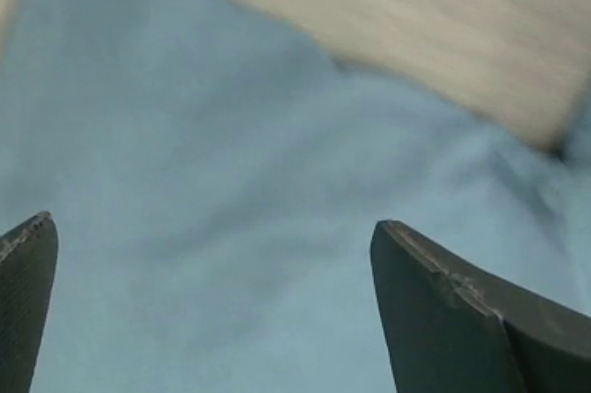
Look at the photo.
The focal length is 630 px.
Please report the distance between the fingertips and the cloth at pixel (216,166). (in m)
Estimated at 0.208 meters.
